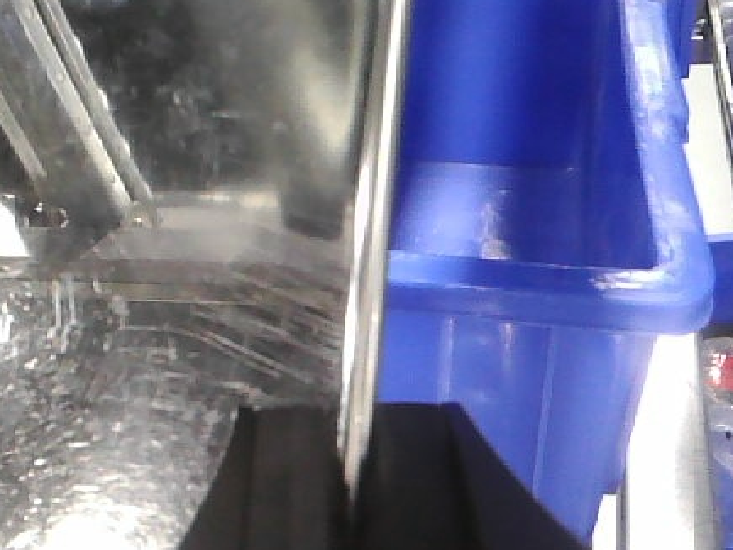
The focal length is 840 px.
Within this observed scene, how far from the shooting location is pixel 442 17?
0.627 metres

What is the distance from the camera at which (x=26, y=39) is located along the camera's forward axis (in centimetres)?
25.9

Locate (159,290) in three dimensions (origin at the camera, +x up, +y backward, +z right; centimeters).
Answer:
(-0.5, -25.0, -6.2)

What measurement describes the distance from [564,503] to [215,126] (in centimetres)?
23.0

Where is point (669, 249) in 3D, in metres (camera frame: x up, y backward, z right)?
(0.009, -0.291, 0.103)

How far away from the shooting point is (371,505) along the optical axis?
0.098 metres

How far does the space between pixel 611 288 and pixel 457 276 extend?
2.01 inches

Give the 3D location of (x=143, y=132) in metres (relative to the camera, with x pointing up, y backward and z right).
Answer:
(0.046, -0.265, -0.072)

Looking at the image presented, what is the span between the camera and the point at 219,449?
0.211 metres

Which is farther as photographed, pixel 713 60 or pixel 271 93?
pixel 713 60

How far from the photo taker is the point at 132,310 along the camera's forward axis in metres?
0.249

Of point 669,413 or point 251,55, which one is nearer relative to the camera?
point 251,55

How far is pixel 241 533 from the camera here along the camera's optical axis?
91 millimetres

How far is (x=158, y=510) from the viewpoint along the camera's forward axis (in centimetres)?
20.5

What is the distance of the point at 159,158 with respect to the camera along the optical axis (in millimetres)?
263

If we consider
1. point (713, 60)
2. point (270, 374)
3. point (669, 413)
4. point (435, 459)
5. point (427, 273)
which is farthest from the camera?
point (713, 60)

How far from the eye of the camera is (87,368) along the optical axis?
0.239m

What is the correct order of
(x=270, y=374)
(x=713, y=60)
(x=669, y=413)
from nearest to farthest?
(x=270, y=374) → (x=669, y=413) → (x=713, y=60)

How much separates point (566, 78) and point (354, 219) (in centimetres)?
45.7

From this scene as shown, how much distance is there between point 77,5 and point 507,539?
0.218m

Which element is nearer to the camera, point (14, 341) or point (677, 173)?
point (14, 341)

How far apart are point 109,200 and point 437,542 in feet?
0.702

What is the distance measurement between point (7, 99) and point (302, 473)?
0.227m
